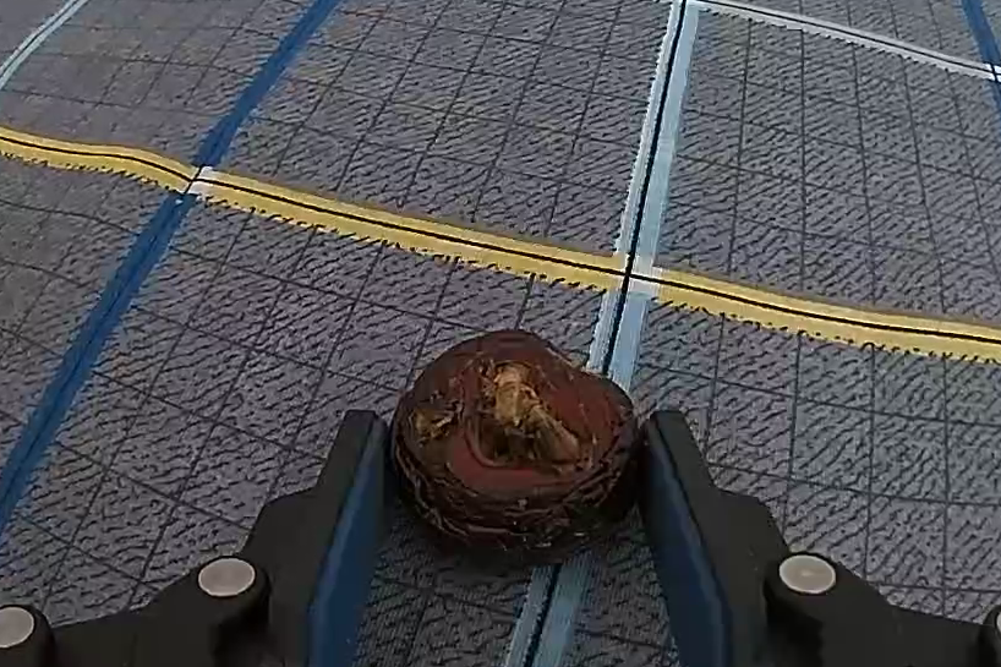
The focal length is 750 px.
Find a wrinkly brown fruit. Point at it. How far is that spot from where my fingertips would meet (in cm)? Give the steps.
Where the fingertips would meet: pixel (512, 449), depth ~ 12.9 cm
Wrinkly brown fruit: pixel (509, 439), depth ~ 10.4 cm
Ahead = object depth - fingertip depth = 10.4 - 12.9 = -2.5 cm
Right of the fingertips ~ -0.1 cm
Down from the fingertips ~ -0.9 cm
Straight-line distance = sqrt(ahead**2 + right**2 + down**2) = sqrt((-2.5)**2 + (-0.1)**2 + (-0.9)**2) = 2.7 cm
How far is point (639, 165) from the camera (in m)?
0.17
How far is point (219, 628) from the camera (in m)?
0.07
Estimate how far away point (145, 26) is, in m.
0.21
